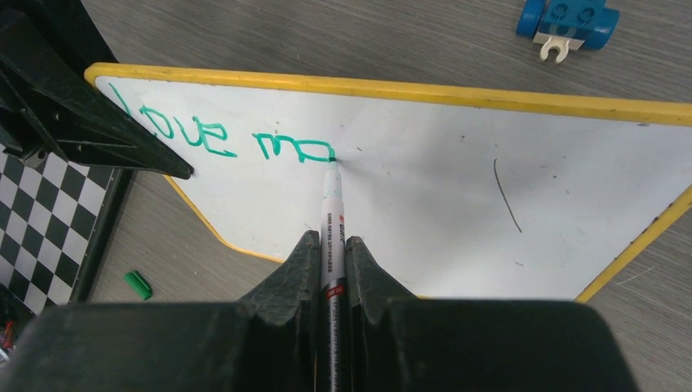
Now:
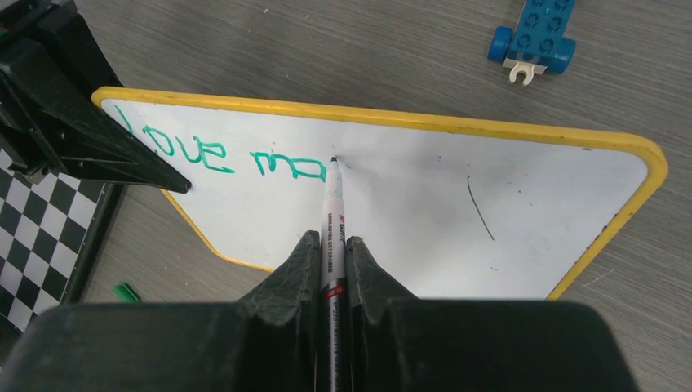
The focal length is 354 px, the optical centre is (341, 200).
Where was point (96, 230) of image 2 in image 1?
[106, 217]
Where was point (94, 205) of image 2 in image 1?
[103, 191]
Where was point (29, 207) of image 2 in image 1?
[41, 193]
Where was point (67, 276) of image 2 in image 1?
[78, 262]
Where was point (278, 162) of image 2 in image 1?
[283, 144]
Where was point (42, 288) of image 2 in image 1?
[55, 274]
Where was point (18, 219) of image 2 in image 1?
[31, 205]
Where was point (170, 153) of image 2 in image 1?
[169, 135]
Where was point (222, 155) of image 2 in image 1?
[223, 137]
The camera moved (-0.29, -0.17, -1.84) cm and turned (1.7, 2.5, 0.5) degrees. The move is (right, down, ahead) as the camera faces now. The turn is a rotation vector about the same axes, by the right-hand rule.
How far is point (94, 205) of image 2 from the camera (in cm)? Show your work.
In image 1: (103, 191)
Lens distortion: small
Corrected for the turn = (103, 191) rotated by (-1.7, -2.5, -0.5) degrees = (80, 204)
Shift in x = 80 − 94 = -14 px
Pixels from centre = 80 − 341 = -261 px
Depth = (focal length × move right − pixels from centre × move ahead) / shift = (354 × (-0.29) − (-261) × (-1.84)) / (-14) = (-102.66 − 480.24) / (-14) = -582.9 / (-14) = 41.6 cm
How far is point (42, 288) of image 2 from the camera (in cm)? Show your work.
In image 1: (55, 274)
Lens distortion: small
Corrected for the turn = (55, 274) rotated by (-1.7, -2.5, -0.5) degrees = (27, 291)
Shift in x = 27 − 42 = -15 px
Pixels from centre = 27 − 341 = -314 px
Depth = (focal length × move right − pixels from centre × move ahead) / shift = (354 × (-0.29) − (-314) × (-1.84)) / (-15) = (-102.66 − 577.76) / (-15) = -680.42 / (-15) = 45.4 cm
